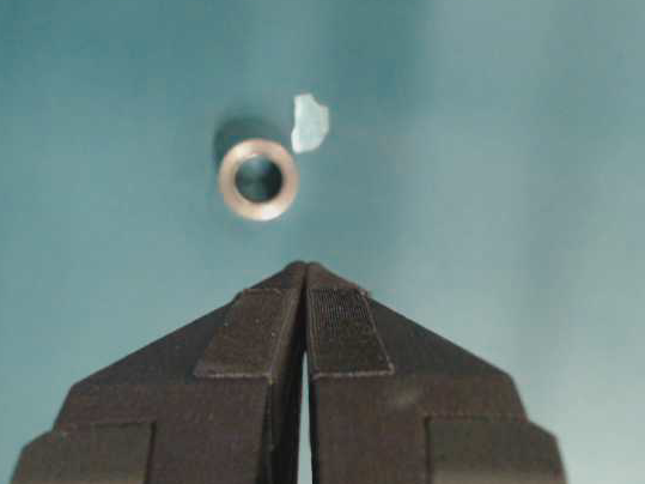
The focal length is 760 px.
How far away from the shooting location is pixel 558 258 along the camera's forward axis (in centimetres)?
25.7

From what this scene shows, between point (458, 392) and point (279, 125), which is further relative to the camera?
point (279, 125)

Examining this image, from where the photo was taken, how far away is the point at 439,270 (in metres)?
0.255

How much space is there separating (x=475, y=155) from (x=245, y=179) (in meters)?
0.075

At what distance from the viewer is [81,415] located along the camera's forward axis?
0.249 feet

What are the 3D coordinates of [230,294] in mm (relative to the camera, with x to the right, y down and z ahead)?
(-31, 17, 253)

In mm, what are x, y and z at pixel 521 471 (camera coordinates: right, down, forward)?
(18, 21, 69)

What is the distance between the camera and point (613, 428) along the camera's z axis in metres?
0.269

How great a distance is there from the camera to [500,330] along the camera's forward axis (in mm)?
260

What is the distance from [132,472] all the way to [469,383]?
3.5 centimetres

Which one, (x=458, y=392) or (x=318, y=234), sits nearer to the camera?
(x=458, y=392)

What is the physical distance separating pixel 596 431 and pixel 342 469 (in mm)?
225

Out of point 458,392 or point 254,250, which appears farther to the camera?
point 254,250

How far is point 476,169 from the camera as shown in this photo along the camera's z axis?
0.820 ft

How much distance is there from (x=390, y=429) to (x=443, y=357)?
0.016 meters

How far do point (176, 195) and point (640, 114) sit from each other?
0.154m

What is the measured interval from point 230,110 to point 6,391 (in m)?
0.119

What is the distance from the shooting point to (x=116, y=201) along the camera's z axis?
24.5cm

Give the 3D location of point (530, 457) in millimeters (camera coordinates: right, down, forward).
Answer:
(19, 20, 70)

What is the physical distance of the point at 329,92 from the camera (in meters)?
0.243

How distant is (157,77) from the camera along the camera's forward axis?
238mm
